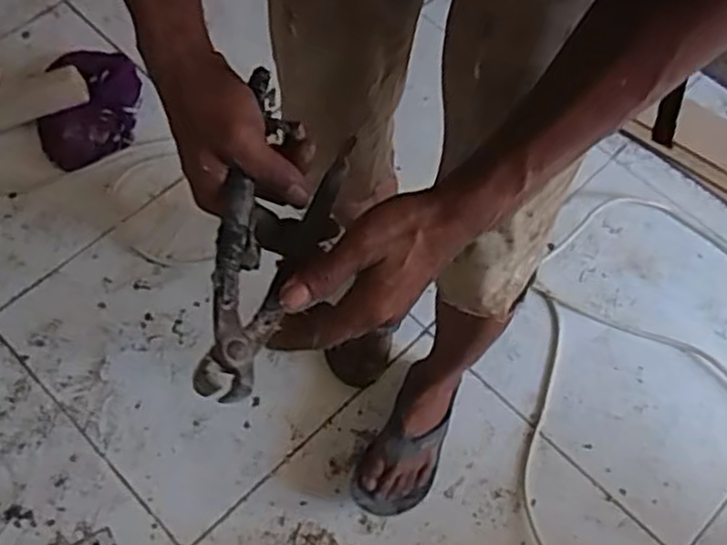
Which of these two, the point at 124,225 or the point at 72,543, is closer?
the point at 72,543

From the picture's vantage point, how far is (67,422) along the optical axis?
1062 mm

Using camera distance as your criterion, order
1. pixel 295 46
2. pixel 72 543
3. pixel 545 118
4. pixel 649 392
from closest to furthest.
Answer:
1. pixel 545 118
2. pixel 295 46
3. pixel 72 543
4. pixel 649 392

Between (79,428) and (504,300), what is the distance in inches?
27.89

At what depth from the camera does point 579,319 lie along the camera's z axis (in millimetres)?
1178

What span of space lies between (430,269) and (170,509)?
728mm

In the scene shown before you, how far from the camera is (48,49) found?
1412mm

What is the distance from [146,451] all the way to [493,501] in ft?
1.689

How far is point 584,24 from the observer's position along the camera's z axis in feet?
1.419

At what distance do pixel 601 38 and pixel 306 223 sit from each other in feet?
0.676

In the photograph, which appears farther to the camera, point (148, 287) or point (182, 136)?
point (148, 287)

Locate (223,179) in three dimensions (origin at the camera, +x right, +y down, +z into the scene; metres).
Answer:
(-0.086, -0.056, 0.451)

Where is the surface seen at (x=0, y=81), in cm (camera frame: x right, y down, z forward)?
(-64.8, -33.9, 131.5)

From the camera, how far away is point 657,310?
1.179m

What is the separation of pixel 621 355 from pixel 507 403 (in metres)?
0.205

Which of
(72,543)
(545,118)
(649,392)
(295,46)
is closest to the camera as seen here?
(545,118)

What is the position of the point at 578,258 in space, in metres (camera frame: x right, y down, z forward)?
(0.362, -0.022, 1.236)

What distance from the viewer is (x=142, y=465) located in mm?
1040

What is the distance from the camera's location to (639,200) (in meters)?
1.267

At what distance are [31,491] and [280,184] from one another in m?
0.789

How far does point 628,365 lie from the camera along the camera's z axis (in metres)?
1.145

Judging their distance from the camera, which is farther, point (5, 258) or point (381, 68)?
point (5, 258)

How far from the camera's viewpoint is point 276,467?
1049 millimetres
